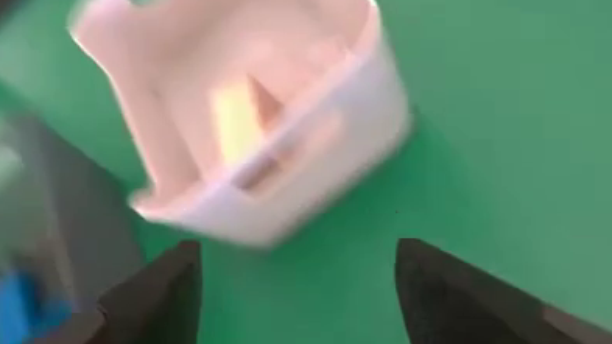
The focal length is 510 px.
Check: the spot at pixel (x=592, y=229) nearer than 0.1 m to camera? nope
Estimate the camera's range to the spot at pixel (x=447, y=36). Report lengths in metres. approximately 0.272 m
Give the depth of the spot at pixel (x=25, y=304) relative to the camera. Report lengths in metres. approximately 0.317 m
